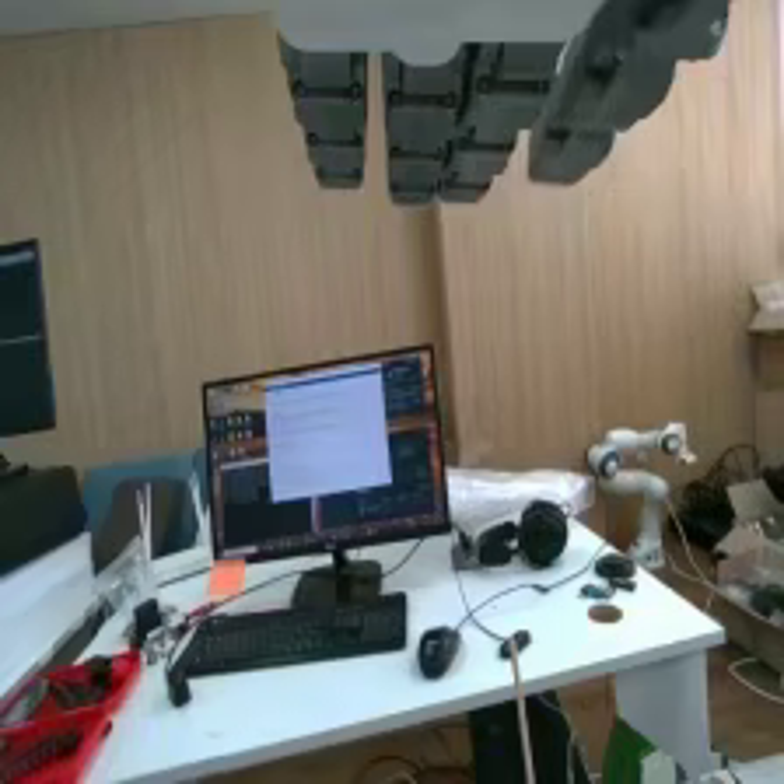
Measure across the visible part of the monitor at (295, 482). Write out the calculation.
Actual size: about 52.5 cm
Opposite edges: (212, 491), (442, 468)
Apparent size = sqrt((442 - 212)^2 + (491 - 468)^2) = 231 px
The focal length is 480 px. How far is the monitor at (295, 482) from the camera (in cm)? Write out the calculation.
Depth = focal length * actual size / apparent size = 480 * 52.5 / 231 = 109.1 cm
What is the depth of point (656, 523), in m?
2.493
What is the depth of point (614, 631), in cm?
81.4
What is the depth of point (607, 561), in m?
1.006
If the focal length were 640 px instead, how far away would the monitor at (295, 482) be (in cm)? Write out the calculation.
Depth = focal length * actual size / apparent size = 640 * 52.5 / 231 = 145.5 cm
